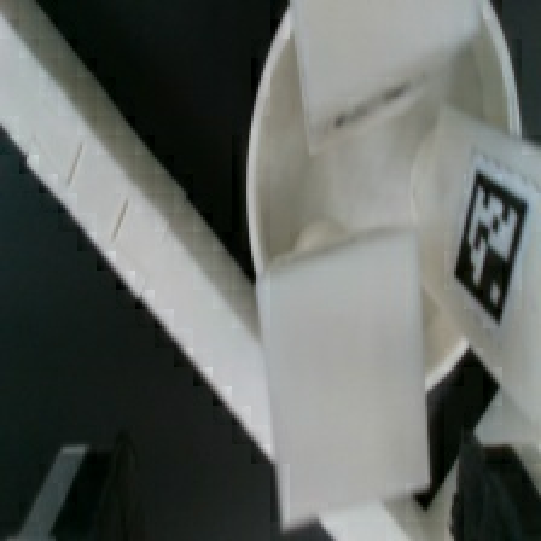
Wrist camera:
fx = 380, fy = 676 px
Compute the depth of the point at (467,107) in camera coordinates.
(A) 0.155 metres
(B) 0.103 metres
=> A
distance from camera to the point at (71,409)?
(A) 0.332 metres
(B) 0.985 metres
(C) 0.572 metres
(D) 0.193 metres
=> D
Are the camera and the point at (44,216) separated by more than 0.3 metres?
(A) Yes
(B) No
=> B
